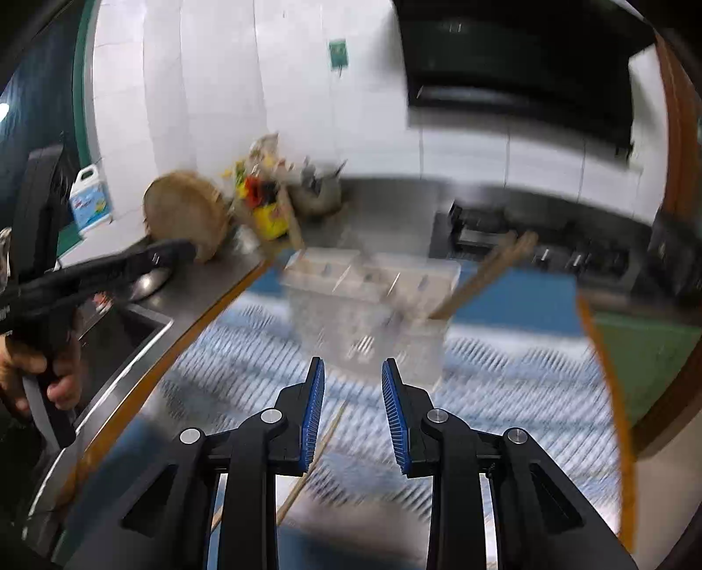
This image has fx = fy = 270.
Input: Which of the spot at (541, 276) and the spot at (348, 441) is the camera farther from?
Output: The spot at (541, 276) is deeper.
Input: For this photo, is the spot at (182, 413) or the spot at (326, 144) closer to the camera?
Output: The nearer one is the spot at (182, 413).
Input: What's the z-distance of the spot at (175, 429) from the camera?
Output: Roughly 28.7 cm from the viewpoint.
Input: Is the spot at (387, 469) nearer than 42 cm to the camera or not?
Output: yes
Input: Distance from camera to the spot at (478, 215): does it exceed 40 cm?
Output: yes
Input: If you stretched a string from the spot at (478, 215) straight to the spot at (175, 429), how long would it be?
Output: About 88.5 cm.
